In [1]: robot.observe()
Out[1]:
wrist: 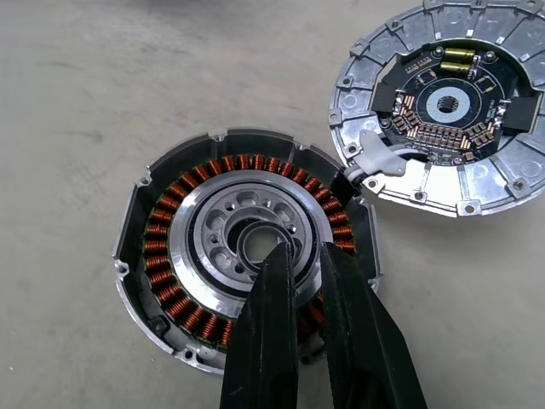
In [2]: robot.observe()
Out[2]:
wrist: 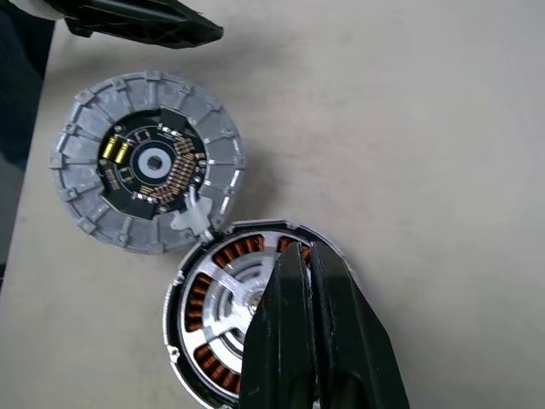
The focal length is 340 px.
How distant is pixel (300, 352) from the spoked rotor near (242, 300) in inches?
3.4

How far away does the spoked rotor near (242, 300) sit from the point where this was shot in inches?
5.7

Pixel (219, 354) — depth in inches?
5.5

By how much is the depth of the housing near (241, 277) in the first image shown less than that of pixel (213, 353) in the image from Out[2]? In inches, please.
1.7

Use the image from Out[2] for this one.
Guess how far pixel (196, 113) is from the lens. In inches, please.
6.4

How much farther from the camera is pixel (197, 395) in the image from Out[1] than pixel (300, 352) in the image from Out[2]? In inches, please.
1.2

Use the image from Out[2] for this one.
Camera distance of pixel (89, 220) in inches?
5.9

